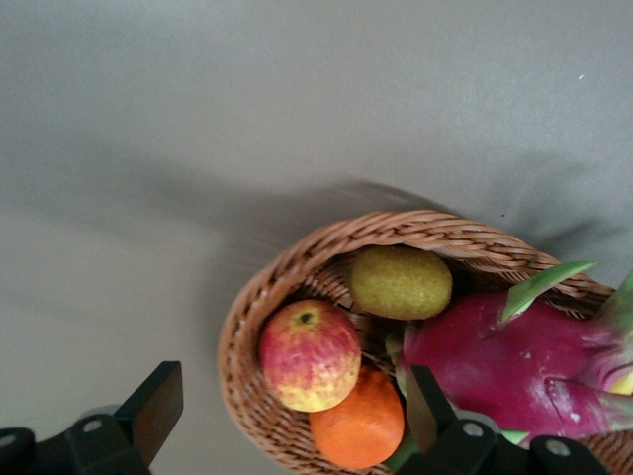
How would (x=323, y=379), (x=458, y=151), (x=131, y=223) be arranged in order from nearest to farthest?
(x=323, y=379) → (x=458, y=151) → (x=131, y=223)

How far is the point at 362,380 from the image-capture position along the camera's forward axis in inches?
11.03

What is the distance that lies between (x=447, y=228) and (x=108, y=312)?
0.898 feet

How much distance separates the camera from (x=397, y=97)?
0.250 metres

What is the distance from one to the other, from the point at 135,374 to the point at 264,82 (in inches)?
10.66

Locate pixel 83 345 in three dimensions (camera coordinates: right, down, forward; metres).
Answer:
(-0.204, 0.090, 0.328)

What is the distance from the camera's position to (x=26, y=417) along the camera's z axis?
35.8 centimetres

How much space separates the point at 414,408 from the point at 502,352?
10.0 centimetres

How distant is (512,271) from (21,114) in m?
0.346

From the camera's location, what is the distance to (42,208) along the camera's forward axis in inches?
11.11

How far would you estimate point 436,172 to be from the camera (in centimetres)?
26.8

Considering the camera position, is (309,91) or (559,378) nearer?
(559,378)

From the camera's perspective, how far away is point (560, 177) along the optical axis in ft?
0.879

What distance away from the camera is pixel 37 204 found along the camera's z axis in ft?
0.923

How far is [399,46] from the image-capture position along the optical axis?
23.9 cm

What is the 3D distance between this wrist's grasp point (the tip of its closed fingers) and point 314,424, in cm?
12.2

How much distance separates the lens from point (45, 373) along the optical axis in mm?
339

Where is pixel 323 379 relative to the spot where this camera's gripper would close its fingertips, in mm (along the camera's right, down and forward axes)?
(13, 24, 75)

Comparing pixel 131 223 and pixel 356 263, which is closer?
pixel 356 263

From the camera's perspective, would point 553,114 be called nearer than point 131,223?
Yes

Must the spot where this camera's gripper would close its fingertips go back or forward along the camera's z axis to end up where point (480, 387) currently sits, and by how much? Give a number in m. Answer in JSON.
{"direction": "forward", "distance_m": 0.048}

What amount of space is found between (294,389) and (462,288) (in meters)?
0.150

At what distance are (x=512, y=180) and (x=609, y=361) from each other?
12.7cm

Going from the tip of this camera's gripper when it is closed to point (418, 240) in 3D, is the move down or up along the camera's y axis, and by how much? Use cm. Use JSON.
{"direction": "up", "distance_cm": 6.3}

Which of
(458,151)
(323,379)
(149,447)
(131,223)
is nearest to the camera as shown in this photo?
(149,447)

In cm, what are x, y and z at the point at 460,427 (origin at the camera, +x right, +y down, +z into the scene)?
(4.0, 5.2, 10.7)

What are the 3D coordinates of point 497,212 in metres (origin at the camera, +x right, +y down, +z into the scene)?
(0.130, -0.021, 0.278)
